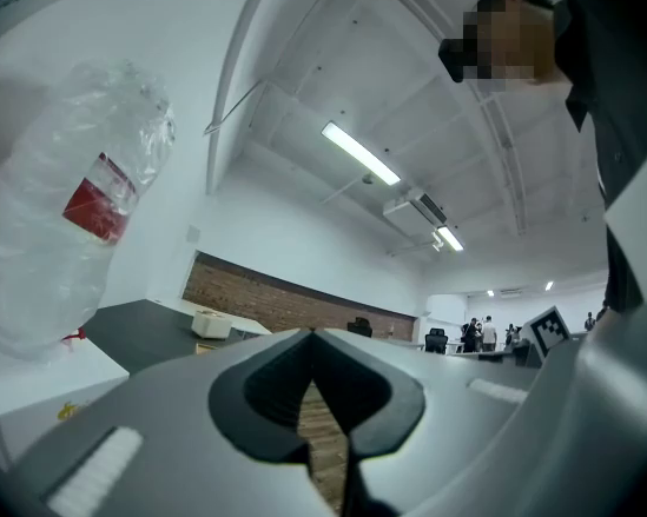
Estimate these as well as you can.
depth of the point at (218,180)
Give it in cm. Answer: 196.5
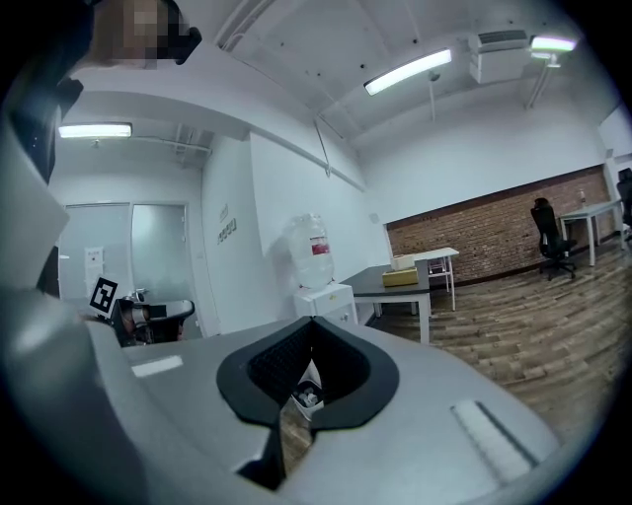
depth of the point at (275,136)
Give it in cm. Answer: 109.7
